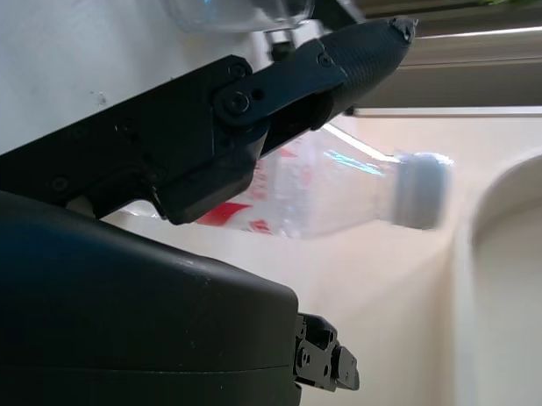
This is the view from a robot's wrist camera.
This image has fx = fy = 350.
(1) What's the extra depth of the spot at pixel (170, 54) beyond the spot at pixel (57, 69)? Use centimetres. Digits only.
Solution: 7.1
(2) What's the distance to the spot at pixel (175, 21) from the camera position? Use centimetres. Digits only.
Solution: 24.3
(3) I need to know: is the spot at pixel (155, 54) over 12 cm from the camera? Yes or no?
Solution: yes
